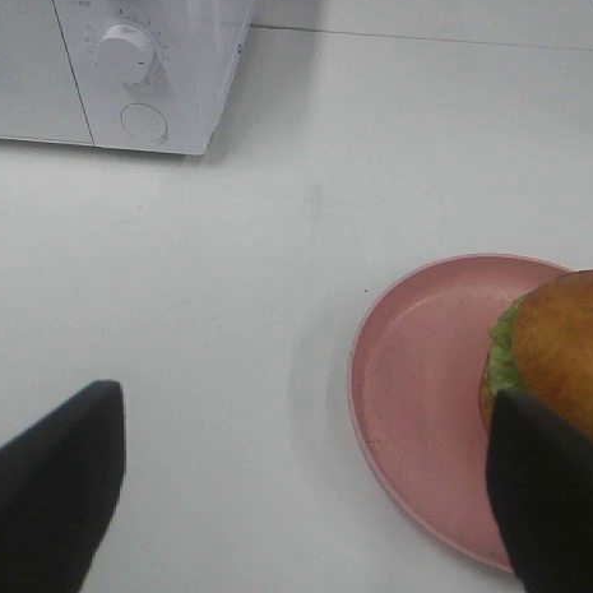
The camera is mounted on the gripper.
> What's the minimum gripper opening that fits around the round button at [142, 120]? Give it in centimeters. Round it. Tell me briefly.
The round button at [142, 120] measures 3 cm across.
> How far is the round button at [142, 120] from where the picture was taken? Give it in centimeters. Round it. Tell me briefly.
The camera sees the round button at [142, 120] at a depth of 48 cm.
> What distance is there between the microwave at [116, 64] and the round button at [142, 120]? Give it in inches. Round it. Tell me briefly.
The straight-line distance between the microwave at [116, 64] and the round button at [142, 120] is 2 in.
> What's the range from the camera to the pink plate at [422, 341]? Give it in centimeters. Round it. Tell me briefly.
The estimated depth of the pink plate at [422, 341] from the camera is 40 cm.
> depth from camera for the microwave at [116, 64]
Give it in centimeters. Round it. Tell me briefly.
Relative to the camera, the microwave at [116, 64] sits at a depth of 43 cm.
